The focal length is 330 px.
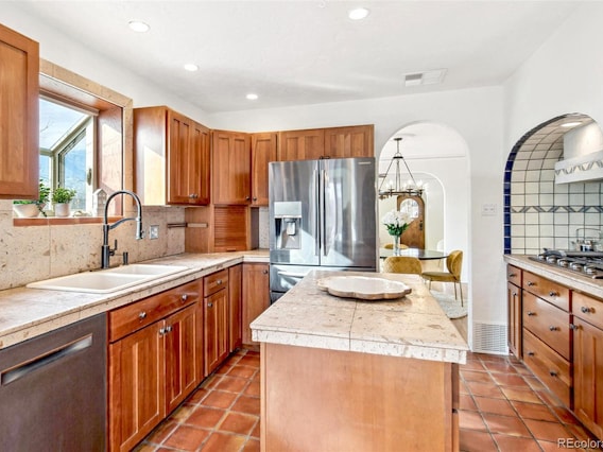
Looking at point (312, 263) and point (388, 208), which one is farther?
point (388, 208)

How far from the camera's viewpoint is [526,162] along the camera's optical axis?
10.2ft

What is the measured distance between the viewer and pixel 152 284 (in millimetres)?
1869

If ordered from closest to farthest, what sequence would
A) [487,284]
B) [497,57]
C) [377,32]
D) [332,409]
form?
[332,409] < [377,32] < [497,57] < [487,284]

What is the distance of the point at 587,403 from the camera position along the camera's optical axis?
6.60ft

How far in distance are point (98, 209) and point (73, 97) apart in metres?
0.82

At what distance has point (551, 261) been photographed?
8.29 ft

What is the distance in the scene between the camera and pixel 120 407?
164 centimetres

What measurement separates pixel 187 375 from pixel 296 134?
7.87 feet

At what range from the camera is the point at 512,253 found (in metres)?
3.16

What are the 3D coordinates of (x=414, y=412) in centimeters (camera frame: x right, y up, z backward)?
(39, -64, -116)

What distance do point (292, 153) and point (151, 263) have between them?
173cm

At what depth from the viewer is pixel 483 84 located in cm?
321

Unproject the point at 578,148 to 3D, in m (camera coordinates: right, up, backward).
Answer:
(2.14, 0.60, -2.69)

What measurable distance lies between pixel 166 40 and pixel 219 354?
242 cm

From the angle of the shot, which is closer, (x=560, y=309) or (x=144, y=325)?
(x=144, y=325)

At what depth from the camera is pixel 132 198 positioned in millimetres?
2639

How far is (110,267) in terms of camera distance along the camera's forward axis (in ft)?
7.85

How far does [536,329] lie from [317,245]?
1800mm

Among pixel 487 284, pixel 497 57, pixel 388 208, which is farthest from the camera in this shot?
pixel 388 208

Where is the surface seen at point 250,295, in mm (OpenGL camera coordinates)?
(-497, -668, -3184)

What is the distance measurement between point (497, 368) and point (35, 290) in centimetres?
343

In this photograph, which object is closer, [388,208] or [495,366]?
[495,366]
